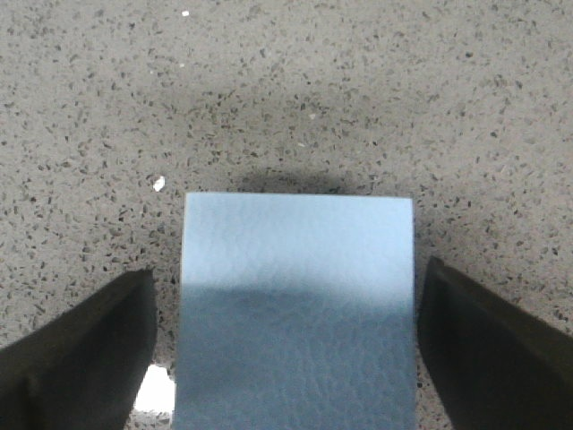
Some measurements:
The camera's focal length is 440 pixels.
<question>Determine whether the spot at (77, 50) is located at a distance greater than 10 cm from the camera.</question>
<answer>yep</answer>
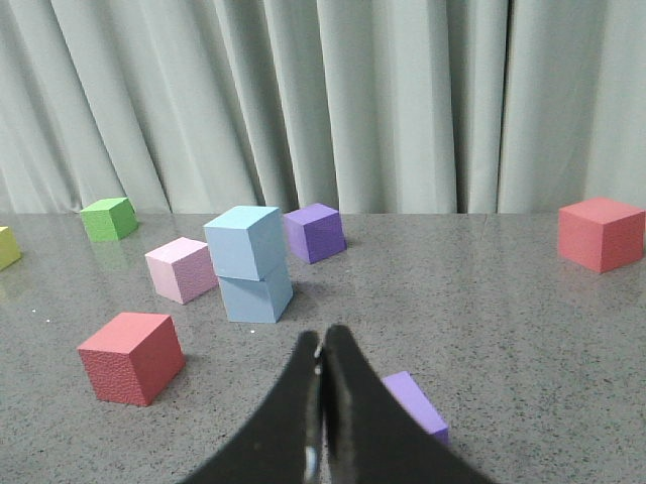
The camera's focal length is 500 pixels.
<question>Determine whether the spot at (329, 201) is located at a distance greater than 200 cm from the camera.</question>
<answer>nope</answer>
